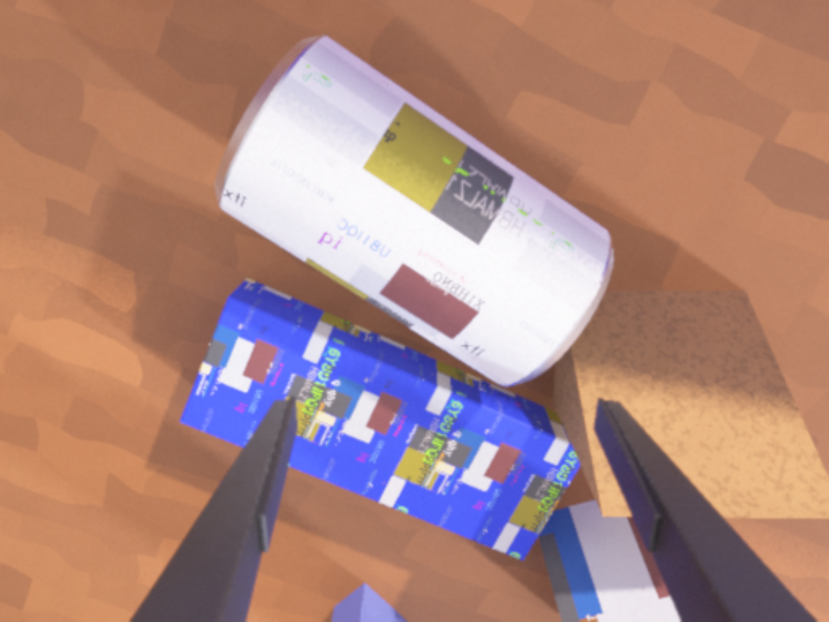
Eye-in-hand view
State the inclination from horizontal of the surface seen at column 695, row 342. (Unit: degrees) 59
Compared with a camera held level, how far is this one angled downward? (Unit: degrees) 73
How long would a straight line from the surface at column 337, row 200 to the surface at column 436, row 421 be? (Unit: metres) 0.102
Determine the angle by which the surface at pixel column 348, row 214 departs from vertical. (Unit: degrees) 80
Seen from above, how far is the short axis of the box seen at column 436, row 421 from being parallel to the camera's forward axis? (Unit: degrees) 25
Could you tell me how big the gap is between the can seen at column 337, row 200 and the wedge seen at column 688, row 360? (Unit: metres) 0.007
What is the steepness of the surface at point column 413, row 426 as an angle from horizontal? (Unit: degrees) 0
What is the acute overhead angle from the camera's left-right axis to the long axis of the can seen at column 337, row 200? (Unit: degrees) 33
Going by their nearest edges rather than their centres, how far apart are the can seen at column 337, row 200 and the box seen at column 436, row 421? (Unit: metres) 0.014
